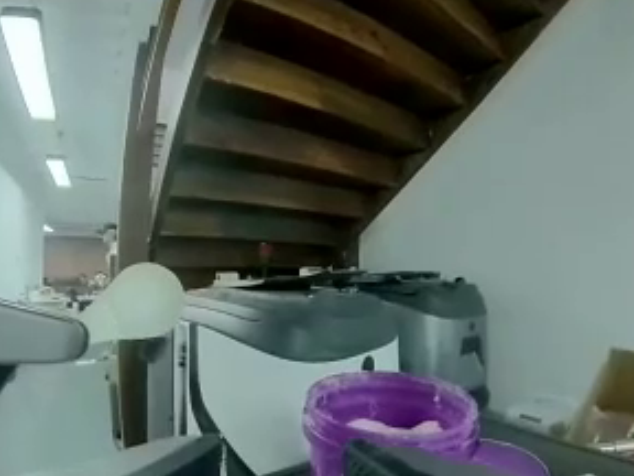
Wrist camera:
Question: Depth to the purple tub at (395, 399), please.
a. 296.6 cm
b. 75.3 cm
c. 149.4 cm
d. 37.9 cm
Answer: d.

Question: Edge to edge, how wide is the white scoop?
a. 3.3 cm
b. 6.1 cm
c. 11.3 cm
d. 1.7 cm
Answer: b.

